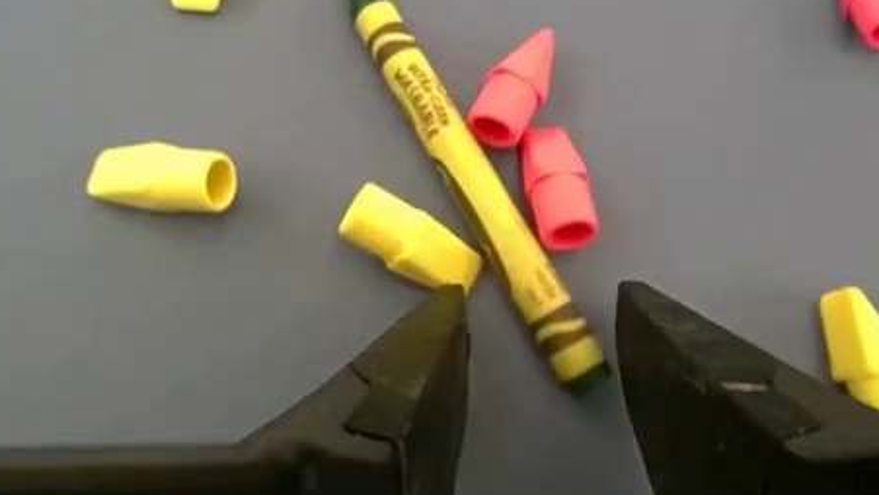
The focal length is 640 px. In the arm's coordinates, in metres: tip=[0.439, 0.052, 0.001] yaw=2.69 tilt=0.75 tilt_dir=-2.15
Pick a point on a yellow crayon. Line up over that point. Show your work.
Yellow crayon: pixel (468, 190)
Where the gripper would land: (540, 325)
Error right in the picture ≈ -0.013 m
Error up in the picture ≈ 0.023 m
Picture right, in the arm's axes = (cos(yaw), sin(yaw)) = (cos(2.69), sin(2.69)) = (-0.900, 0.436)
Picture up, in the arm's axes = (-sin(yaw), cos(yaw)) = (-0.436, -0.900)
Move = error right × picture right + error up × picture up = -0.013 × (-0.900, 0.436) + 0.023 × (-0.436, -0.900) = (0.002, -0.026) m
Target = tip + move = (0.439, 0.052) + (0.002, -0.026) = (0.441, 0.026) m
Distance to move = √(0.002² + (-0.026)²) = 0.026 m
Lined up already (within 0.02 m)? 0.026 ≥ 0.02, so no
